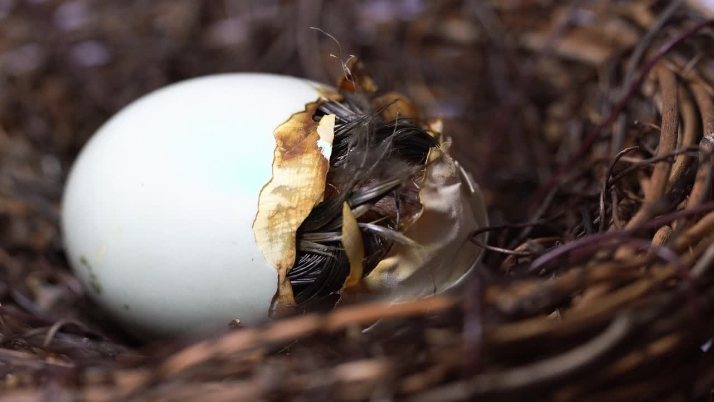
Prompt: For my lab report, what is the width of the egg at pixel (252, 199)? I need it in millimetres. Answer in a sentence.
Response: The breadth of the egg at pixel (252, 199) is about 34 millimetres.

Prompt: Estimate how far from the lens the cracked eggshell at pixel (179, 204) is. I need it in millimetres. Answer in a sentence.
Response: Measured from the camera, the cracked eggshell at pixel (179, 204) is 121 millimetres away.

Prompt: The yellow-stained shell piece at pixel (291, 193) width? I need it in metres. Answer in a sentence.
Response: Edge to edge, the yellow-stained shell piece at pixel (291, 193) spans 0.008 metres.

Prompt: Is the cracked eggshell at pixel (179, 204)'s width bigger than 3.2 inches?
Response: no

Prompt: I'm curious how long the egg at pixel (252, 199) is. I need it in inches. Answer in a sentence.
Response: The estimate for the length of the egg at pixel (252, 199) is 2.3 inches.

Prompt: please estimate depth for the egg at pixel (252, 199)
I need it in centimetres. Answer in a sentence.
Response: The egg at pixel (252, 199) lies at roughly 11.8 centimetres from the camera.

